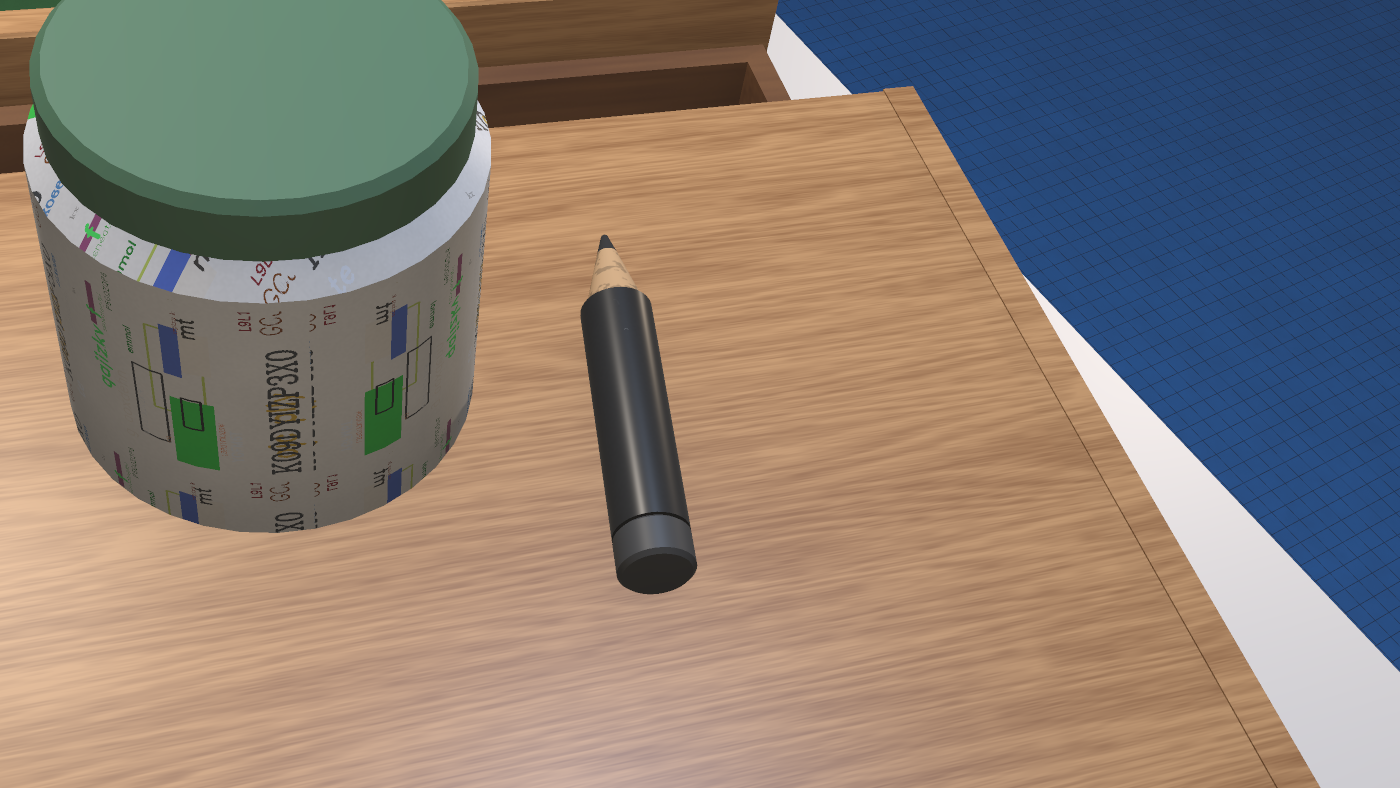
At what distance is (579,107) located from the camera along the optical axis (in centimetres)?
54.3

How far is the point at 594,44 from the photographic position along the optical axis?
53.6cm

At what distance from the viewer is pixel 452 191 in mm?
324

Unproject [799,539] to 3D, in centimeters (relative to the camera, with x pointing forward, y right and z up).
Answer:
(38.4, 2.2, -3.3)

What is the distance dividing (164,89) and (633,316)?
127mm

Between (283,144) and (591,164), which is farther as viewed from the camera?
(591,164)

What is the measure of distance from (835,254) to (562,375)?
86 mm

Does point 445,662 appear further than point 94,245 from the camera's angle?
Yes

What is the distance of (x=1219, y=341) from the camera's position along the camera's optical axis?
6.503 ft

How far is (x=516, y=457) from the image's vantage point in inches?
15.24

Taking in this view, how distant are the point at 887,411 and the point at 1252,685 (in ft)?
0.341

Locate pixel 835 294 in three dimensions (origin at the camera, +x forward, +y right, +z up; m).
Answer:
(0.437, 0.035, 0.025)

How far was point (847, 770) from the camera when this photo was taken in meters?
0.348

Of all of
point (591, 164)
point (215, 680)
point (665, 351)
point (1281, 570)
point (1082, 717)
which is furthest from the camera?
point (1281, 570)

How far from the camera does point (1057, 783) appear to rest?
0.354 metres

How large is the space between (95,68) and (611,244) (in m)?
0.145

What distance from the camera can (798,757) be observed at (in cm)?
34.9

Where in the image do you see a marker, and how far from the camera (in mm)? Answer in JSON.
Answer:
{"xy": [635, 433], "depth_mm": 375}
